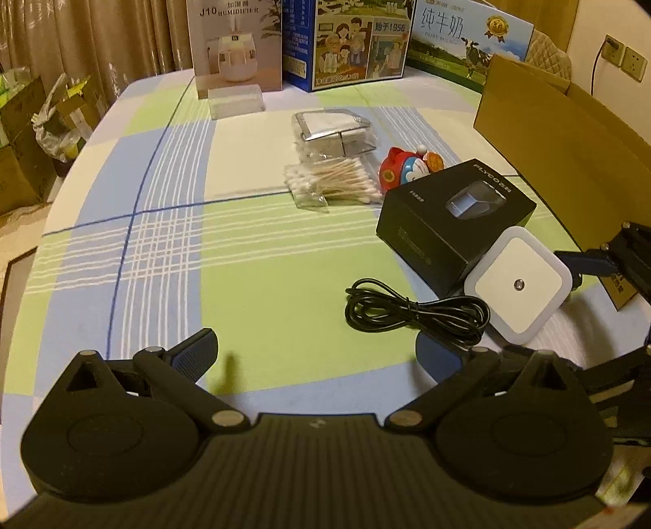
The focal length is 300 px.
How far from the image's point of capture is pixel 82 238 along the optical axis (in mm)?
221

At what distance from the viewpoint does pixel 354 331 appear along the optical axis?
186mm

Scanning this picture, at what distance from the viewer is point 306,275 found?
212mm

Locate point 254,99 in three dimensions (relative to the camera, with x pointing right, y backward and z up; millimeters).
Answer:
(-84, -354, 207)

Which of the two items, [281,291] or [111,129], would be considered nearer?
[281,291]

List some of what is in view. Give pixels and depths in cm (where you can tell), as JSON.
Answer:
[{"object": "humidifier box", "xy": [236, 44], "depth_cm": 33.6}, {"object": "cable", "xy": [419, 313]}, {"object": "clear case", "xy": [334, 130]}, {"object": "black box", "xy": [455, 219], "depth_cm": 19.1}, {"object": "brown carton", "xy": [570, 162], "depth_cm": 23.0}, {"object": "night light", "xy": [520, 285], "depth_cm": 16.4}]

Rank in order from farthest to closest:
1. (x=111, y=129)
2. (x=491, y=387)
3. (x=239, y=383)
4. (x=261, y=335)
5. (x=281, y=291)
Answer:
1. (x=111, y=129)
2. (x=281, y=291)
3. (x=261, y=335)
4. (x=239, y=383)
5. (x=491, y=387)

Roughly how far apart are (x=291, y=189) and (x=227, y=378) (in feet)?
0.517

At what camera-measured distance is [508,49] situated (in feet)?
1.294

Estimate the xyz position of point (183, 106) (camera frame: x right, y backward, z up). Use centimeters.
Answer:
(-20.1, -38.2, 22.6)

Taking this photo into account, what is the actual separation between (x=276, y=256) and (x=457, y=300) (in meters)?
0.130

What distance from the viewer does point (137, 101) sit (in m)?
0.406

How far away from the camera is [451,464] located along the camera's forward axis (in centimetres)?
4.3

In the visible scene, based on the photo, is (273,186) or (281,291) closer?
(281,291)

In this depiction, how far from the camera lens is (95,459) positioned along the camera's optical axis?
3.7 centimetres

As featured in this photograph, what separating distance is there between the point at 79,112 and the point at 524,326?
3.578 feet

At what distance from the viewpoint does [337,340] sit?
0.595 ft

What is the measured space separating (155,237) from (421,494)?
0.820 ft
